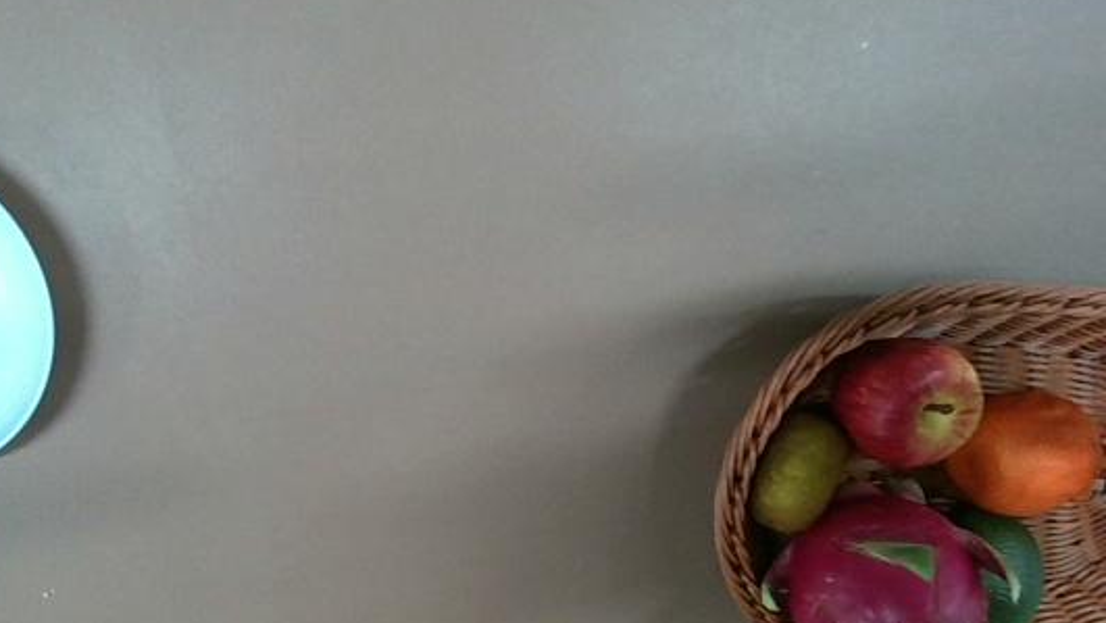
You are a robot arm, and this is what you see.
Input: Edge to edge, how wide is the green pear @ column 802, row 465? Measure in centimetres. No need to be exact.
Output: 4 centimetres
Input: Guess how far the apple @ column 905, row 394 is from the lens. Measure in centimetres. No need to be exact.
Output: 43 centimetres
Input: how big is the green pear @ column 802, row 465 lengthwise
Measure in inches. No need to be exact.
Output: 3 inches
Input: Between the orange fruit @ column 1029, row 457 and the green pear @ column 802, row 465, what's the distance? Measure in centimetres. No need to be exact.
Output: 13 centimetres
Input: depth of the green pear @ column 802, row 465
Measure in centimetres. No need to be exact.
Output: 45 centimetres
